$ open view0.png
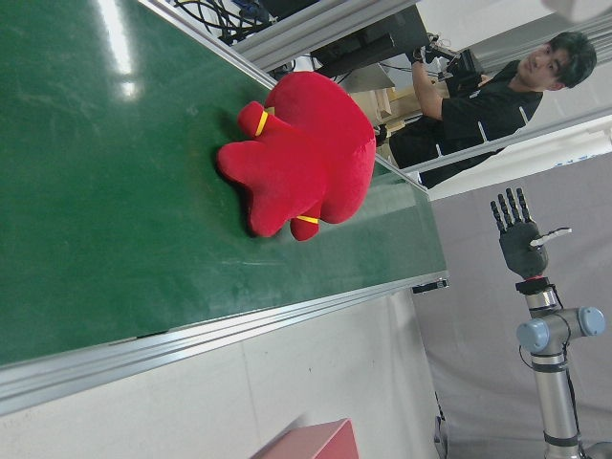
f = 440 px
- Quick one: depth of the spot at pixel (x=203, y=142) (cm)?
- ~36.7 cm.
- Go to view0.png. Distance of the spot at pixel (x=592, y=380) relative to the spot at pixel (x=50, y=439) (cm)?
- ~164.6 cm.
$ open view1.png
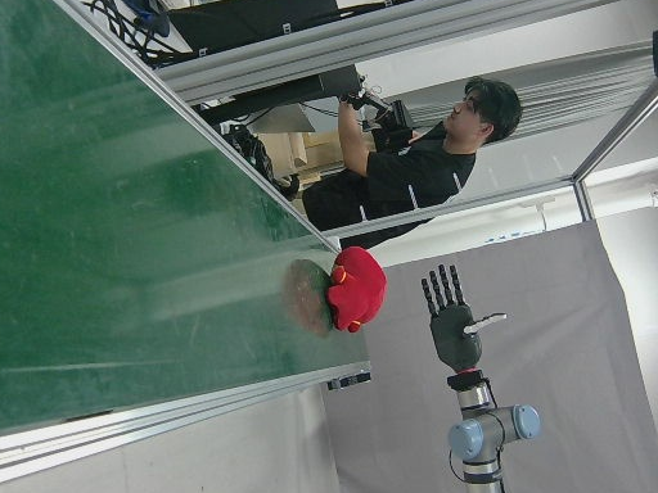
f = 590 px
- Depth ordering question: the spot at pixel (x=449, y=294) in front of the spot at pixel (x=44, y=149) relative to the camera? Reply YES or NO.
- NO.
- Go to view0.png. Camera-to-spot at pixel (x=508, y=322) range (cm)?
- ~162.1 cm.
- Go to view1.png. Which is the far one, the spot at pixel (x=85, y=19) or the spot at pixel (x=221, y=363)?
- The spot at pixel (x=221, y=363).
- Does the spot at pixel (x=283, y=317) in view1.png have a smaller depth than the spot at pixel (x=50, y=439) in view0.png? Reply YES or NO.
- NO.
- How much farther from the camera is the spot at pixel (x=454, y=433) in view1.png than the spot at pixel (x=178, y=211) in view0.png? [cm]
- 98.6 cm.
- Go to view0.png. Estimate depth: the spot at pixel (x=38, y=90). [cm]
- ~23.7 cm.
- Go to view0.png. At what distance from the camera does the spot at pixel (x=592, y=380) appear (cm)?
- ~148.4 cm.
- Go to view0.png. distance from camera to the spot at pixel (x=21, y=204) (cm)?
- ~21.3 cm.
